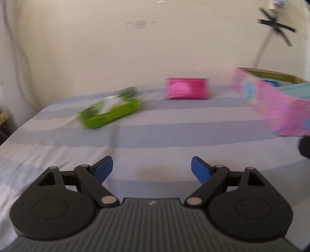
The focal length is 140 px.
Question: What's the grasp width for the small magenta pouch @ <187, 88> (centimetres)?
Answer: I'd estimate 5.0 cm.

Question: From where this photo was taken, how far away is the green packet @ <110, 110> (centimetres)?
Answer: The camera is 26.3 cm from the green packet @ <110, 110>.

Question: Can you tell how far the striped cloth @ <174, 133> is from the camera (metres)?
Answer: The camera is 0.216 m from the striped cloth @ <174, 133>.

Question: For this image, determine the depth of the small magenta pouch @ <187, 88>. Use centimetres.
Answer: Roughly 31.9 cm from the viewpoint.

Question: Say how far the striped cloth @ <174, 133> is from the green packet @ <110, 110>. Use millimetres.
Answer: My estimate is 127 mm.

